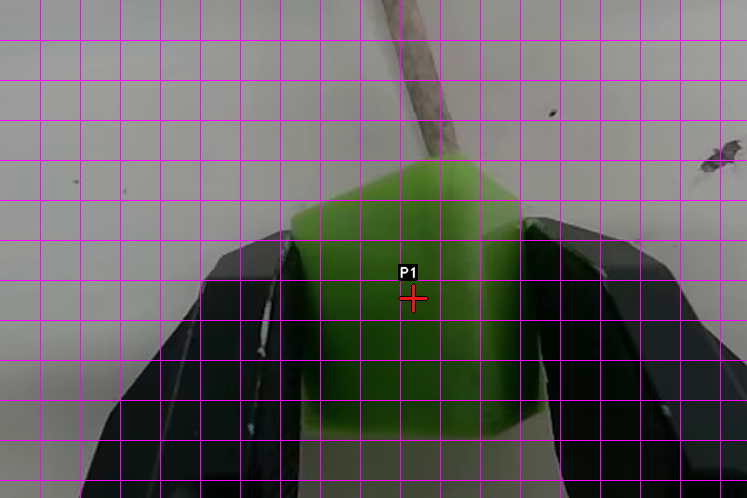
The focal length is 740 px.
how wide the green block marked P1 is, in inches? Roughly 1.1 inches
